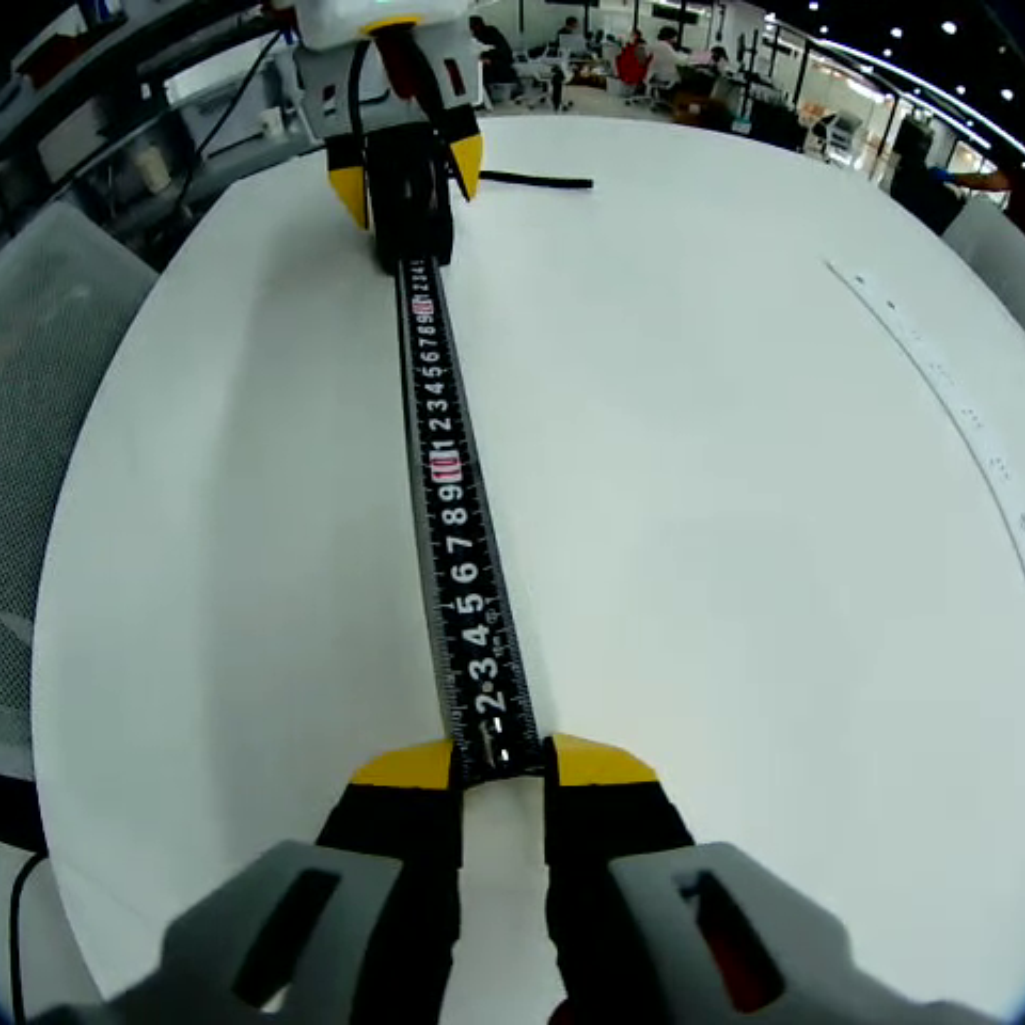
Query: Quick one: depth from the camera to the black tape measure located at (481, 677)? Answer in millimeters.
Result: That's 119 millimeters.
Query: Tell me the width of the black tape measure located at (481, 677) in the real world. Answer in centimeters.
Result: Around 2.3 centimeters, I'd say.
